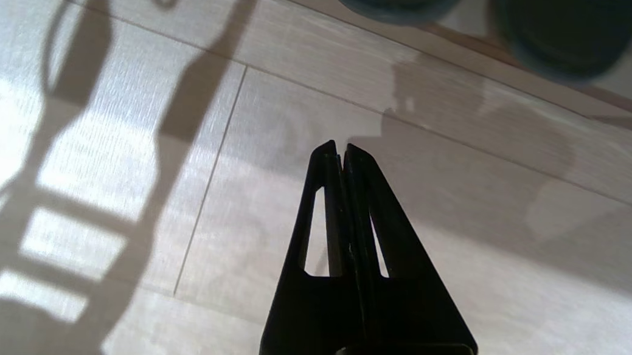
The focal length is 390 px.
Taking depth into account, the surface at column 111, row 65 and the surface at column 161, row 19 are 51 mm apart.
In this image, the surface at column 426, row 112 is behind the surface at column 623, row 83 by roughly 75 mm.
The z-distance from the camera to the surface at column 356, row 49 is 284 mm.
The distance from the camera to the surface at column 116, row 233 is 305 mm.
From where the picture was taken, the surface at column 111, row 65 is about 282 mm away.
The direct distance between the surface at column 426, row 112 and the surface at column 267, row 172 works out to 129 mm.
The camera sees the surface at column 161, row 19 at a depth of 277 mm.
